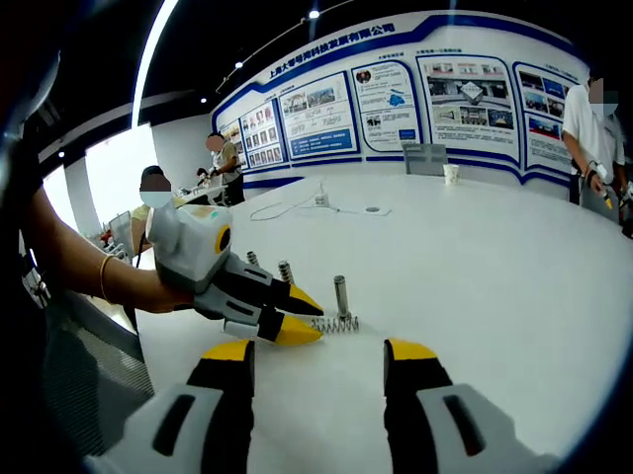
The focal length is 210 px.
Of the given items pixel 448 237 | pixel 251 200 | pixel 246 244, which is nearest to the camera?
pixel 448 237

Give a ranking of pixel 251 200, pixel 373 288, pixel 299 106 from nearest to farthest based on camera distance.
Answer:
pixel 373 288 → pixel 251 200 → pixel 299 106

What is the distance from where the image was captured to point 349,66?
1.712m

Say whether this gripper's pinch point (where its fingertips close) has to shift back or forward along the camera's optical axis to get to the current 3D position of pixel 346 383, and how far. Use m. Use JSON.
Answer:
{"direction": "forward", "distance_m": 0.031}

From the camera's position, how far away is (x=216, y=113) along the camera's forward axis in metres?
3.597

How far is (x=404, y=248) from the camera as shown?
35.2cm

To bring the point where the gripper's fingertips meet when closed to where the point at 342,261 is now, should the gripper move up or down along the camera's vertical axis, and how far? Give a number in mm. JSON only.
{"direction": "up", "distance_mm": 33}

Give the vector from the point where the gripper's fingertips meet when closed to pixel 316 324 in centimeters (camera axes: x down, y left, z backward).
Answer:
(3.0, 0.8, -10.1)

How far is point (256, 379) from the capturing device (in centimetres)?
16.9

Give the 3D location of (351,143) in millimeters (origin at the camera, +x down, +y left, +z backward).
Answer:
(-1214, -376, -2277)

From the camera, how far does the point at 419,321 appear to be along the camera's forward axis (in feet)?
0.669

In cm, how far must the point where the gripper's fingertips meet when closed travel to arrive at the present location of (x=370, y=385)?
8.0

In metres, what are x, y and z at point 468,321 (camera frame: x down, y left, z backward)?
(0.088, -0.169, -0.181)

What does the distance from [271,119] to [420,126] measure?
2263 millimetres

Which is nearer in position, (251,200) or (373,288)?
(373,288)

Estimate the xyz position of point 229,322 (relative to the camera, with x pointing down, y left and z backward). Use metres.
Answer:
(0.068, 0.079, -0.160)

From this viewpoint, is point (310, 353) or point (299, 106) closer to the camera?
point (310, 353)

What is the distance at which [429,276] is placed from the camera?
10.54 inches

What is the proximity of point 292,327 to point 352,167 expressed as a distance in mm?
2520

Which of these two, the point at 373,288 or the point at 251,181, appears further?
the point at 251,181

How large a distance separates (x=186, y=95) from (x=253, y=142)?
80.72 inches

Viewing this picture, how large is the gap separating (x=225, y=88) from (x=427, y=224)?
465.9cm

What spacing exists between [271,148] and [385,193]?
299.2cm

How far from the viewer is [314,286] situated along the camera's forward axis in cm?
29.9

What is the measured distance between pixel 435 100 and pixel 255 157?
10.191ft

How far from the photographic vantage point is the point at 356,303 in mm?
253

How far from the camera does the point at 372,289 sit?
27.0cm
